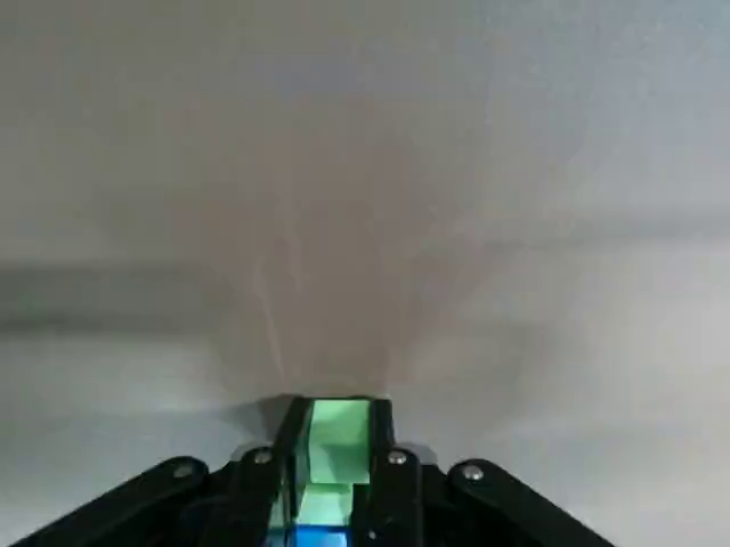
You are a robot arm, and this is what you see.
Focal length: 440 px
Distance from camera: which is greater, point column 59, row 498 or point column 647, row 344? point column 59, row 498
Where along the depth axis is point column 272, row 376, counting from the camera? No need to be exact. 156 mm
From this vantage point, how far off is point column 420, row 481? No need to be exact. 97 mm
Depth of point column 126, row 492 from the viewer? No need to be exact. 95 mm
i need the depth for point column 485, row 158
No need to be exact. 128 mm
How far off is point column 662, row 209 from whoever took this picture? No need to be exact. 133 mm
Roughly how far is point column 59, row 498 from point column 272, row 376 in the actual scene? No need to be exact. 110 mm
